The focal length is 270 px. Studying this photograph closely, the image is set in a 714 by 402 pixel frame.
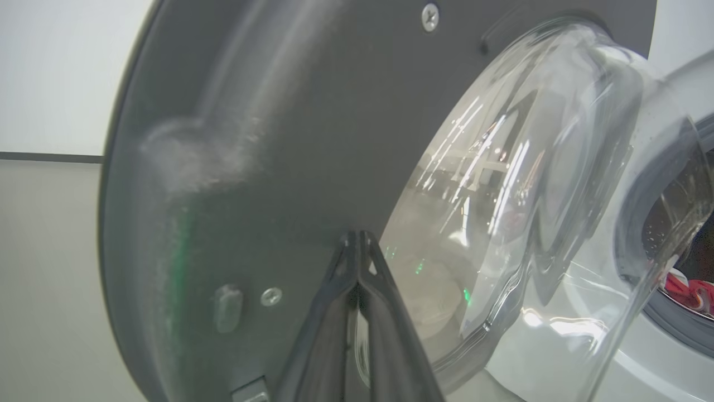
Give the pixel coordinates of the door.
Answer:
(268, 140)

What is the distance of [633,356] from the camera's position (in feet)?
1.261
